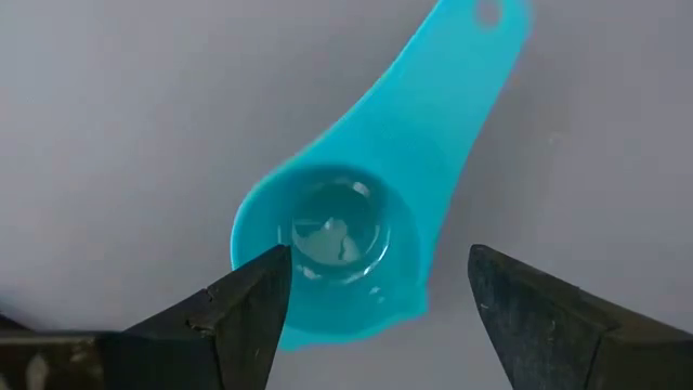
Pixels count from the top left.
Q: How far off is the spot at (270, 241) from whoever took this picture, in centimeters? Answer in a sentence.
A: The distance between the camera and the spot at (270, 241) comes out to 11.3 centimeters.
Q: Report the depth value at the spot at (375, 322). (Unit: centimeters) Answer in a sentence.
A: From the lens, the spot at (375, 322) is about 10.7 centimeters away.
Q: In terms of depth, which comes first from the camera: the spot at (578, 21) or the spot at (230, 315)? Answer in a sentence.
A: Checking the spot at (578, 21) against the spot at (230, 315), the one with less depth is the spot at (230, 315).
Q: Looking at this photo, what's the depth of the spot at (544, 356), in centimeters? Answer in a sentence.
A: The distance from the camera to the spot at (544, 356) is 7.2 centimeters.
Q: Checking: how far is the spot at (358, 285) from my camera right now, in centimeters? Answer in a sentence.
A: The distance between the lens and the spot at (358, 285) is 12.0 centimeters.
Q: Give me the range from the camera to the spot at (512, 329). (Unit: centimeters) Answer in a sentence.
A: Measured from the camera, the spot at (512, 329) is 8.3 centimeters away.
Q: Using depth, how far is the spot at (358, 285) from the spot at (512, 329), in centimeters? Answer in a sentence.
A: The distance separating the spot at (358, 285) and the spot at (512, 329) is roughly 5.1 centimeters.
